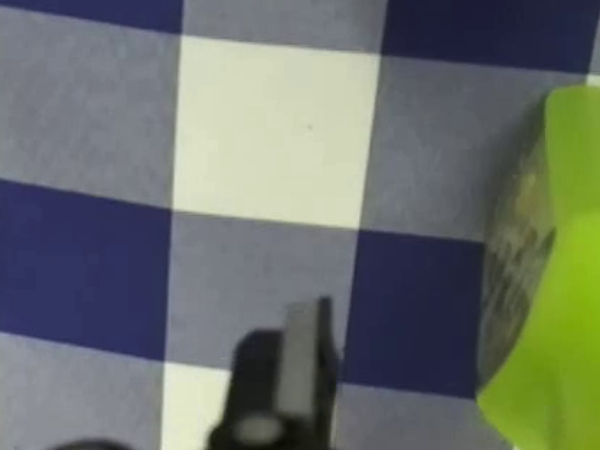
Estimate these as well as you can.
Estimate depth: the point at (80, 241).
25.8 cm
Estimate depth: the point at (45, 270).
26.3 cm
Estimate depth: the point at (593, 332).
14.4 cm
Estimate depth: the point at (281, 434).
11.9 cm
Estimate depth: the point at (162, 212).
25.2 cm
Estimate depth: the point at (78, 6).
23.6 cm
